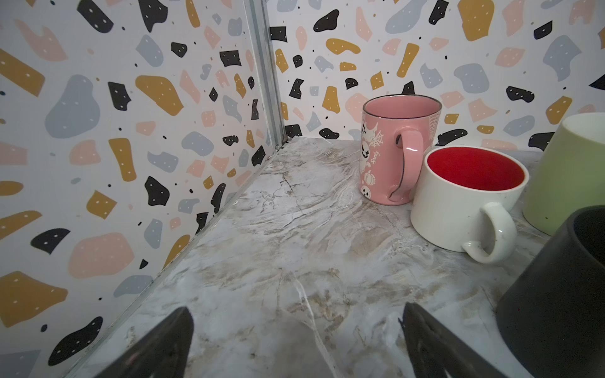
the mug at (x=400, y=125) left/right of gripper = right
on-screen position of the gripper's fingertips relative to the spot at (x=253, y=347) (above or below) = above
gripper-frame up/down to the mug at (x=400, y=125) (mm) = 50 up
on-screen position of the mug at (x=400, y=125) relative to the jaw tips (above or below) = above
